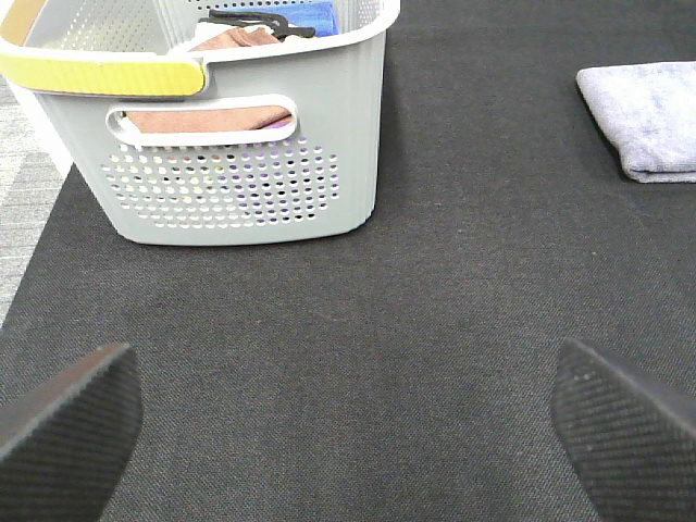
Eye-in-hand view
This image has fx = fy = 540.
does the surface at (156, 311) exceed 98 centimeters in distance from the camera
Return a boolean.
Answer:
false
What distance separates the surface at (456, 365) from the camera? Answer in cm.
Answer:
Its depth is about 37.5 centimeters.
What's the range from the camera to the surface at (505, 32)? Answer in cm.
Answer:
Depth: 64.3 centimeters.
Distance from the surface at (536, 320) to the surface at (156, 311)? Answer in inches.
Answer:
About 11.3 inches apart.
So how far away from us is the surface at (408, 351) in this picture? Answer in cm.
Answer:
The depth is 38.3 centimeters.
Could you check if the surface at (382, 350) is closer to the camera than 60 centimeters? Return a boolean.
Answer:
true
